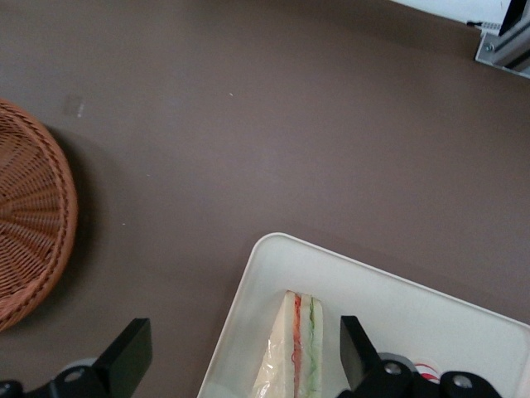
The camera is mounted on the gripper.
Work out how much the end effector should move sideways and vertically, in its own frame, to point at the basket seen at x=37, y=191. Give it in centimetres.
left 28.2 cm; up 2.7 cm
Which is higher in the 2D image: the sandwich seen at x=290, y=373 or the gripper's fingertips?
the gripper's fingertips
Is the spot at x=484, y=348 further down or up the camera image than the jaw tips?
down
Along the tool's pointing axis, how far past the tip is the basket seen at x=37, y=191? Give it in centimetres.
25.6 cm
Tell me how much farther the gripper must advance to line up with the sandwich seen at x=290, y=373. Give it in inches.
6.7 in
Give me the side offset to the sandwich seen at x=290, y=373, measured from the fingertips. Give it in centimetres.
right 3.9 cm
